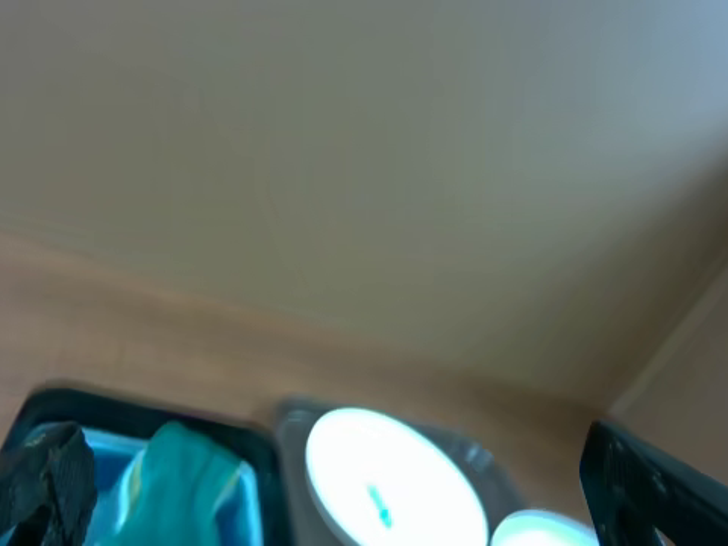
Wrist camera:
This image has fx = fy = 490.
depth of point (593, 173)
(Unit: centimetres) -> 76.2 centimetres
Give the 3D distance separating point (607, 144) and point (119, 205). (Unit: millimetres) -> 680 millimetres
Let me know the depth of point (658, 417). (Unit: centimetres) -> 97.8 centimetres
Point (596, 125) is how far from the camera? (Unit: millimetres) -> 722 millimetres
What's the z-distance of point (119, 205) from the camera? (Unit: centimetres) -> 55.5 centimetres
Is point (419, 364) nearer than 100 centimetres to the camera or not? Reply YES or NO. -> YES
